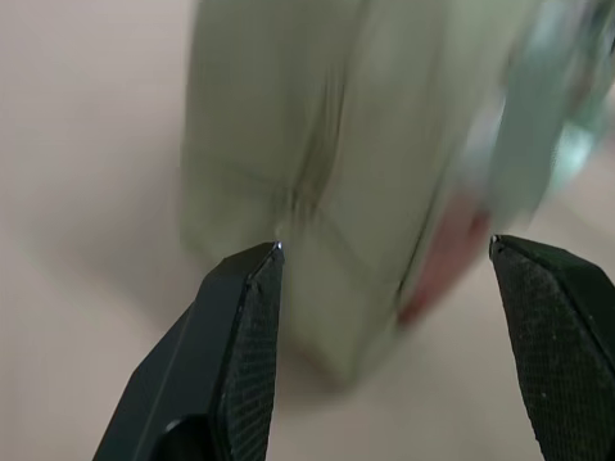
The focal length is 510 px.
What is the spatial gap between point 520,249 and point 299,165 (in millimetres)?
66

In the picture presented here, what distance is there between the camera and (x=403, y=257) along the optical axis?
0.14 m

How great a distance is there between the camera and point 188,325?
0.232 ft

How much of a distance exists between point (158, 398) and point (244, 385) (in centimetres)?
1.2

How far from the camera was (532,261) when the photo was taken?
0.08 metres

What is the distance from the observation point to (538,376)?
0.08 m

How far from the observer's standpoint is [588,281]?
7.1 cm

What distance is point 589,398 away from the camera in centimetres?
6.1

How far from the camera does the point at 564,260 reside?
8.1 cm

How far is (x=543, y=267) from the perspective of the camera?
7.7 centimetres

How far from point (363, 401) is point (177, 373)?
0.12 meters

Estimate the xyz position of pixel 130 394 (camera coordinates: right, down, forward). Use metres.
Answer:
(-0.022, 0.021, 0.065)

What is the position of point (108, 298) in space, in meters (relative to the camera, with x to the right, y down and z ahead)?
(-0.076, 0.026, 0.200)

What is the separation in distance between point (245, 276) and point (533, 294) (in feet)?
0.15

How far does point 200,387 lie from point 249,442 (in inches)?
0.56

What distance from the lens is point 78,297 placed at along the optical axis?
199 millimetres

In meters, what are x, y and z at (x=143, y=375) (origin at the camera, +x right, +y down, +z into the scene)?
(-0.021, 0.019, 0.066)
